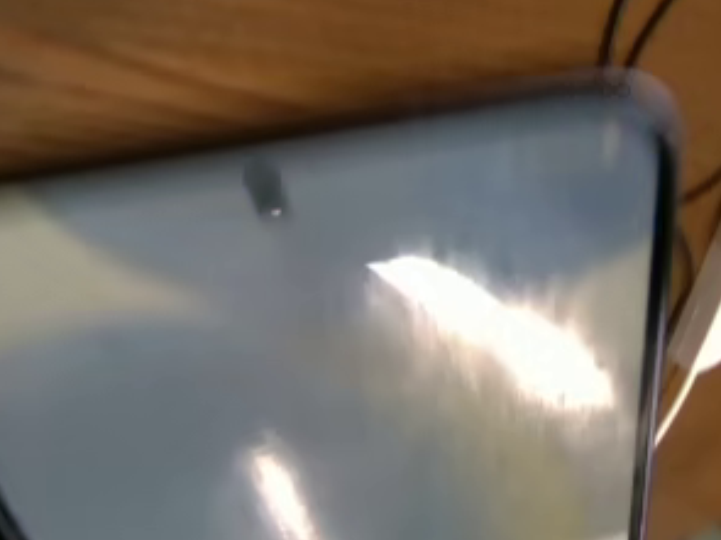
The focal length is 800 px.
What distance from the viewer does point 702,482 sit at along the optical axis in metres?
0.83

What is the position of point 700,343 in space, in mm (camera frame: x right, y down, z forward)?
(252, 54, 581)

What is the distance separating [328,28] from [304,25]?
1.0 centimetres

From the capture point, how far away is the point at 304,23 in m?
0.27

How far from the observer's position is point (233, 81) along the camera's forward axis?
265 mm

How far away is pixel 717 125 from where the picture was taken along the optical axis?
0.46 m

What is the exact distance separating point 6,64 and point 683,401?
0.60 metres

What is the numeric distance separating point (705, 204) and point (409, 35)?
0.992ft

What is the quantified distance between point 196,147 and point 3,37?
0.07 m

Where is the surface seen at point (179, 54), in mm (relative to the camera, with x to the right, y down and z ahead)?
(-57, -68, 248)

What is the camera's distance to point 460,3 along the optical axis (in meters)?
0.30

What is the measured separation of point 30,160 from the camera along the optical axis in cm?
24.0

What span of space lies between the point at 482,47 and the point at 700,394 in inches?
19.24

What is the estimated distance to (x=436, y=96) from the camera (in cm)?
32.0

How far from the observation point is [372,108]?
1.002 ft

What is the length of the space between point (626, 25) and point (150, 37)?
0.23 meters

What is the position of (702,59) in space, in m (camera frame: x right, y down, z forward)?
(0.188, -0.115, 0.418)

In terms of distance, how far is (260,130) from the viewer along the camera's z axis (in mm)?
282
